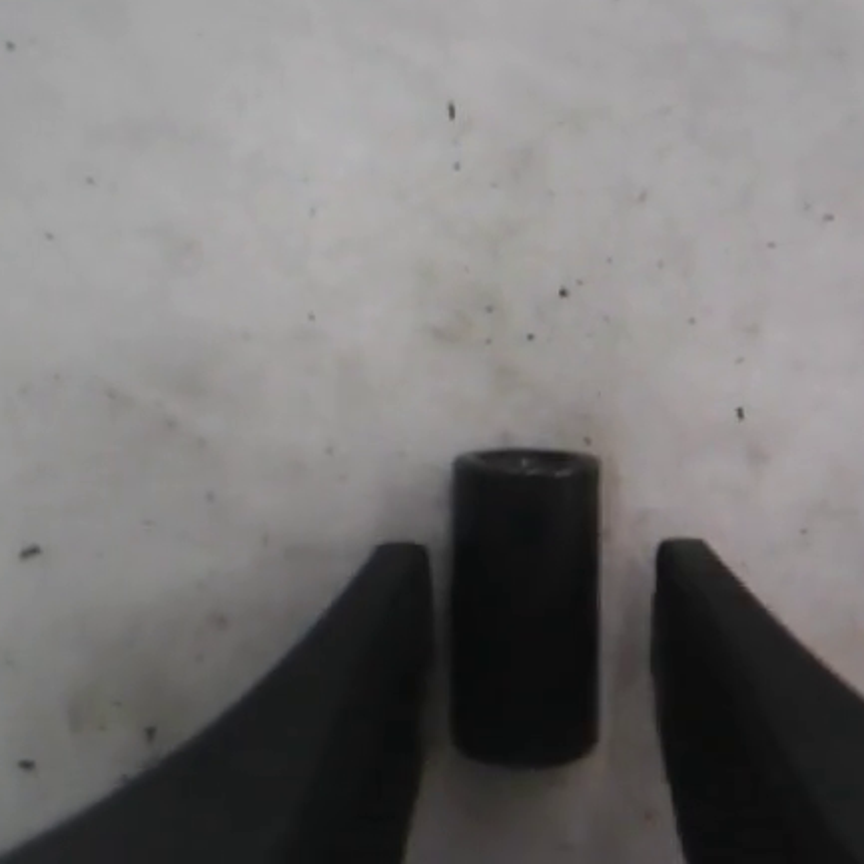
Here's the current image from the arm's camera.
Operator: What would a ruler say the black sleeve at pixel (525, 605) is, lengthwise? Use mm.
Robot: 36
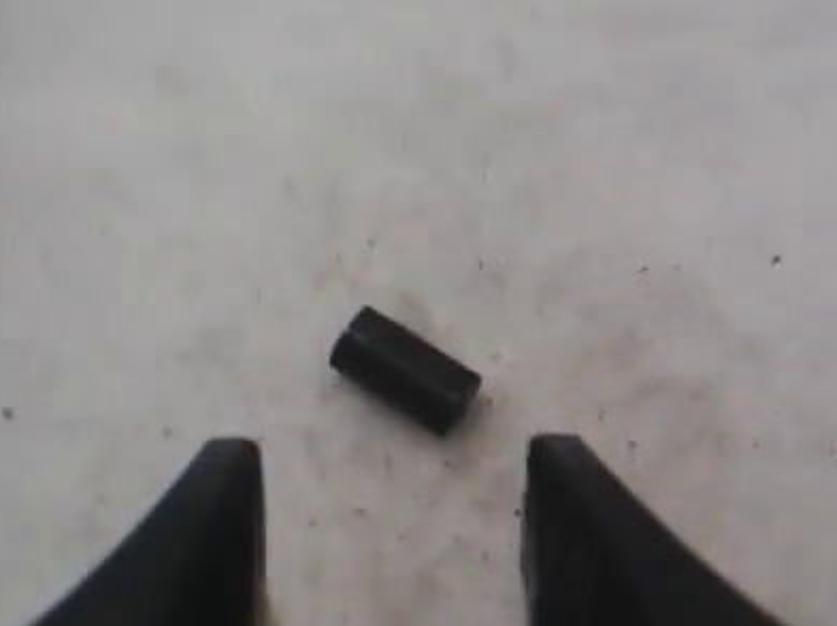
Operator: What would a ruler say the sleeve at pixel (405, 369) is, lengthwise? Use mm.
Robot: 38
